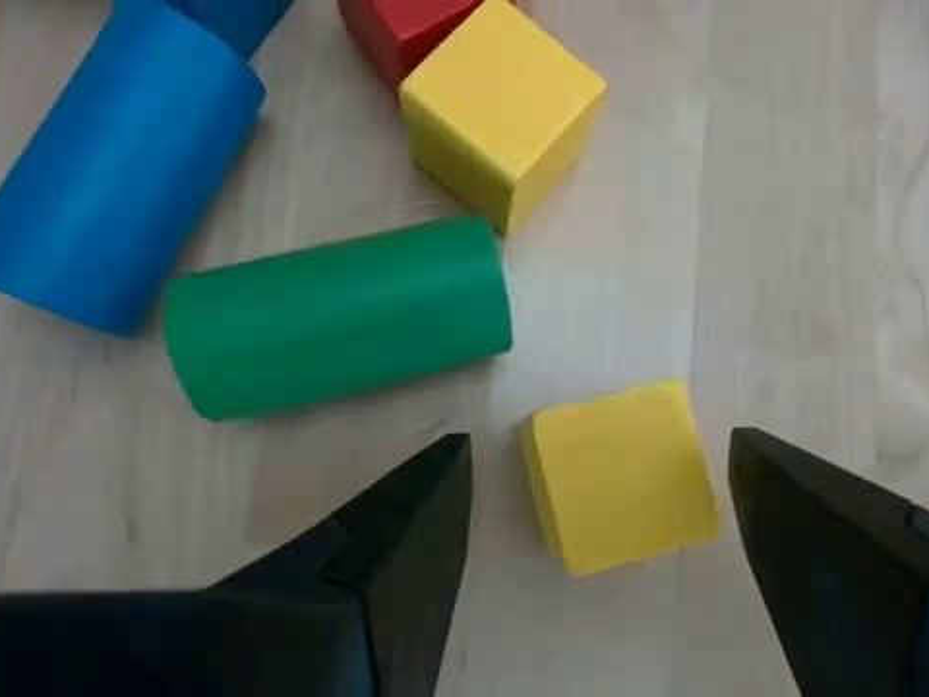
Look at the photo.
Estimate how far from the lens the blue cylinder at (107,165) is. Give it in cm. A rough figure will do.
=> I'd say 11 centimeters.
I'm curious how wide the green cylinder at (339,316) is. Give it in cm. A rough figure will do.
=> About 3 centimeters.
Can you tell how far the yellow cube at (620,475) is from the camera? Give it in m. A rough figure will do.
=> The camera is 0.11 meters from the yellow cube at (620,475).
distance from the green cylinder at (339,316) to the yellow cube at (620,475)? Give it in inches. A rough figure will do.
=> I get 2 inches.
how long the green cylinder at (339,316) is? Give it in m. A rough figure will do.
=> 0.06 meters.
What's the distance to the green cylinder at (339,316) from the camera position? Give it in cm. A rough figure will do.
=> That's 11 centimeters.
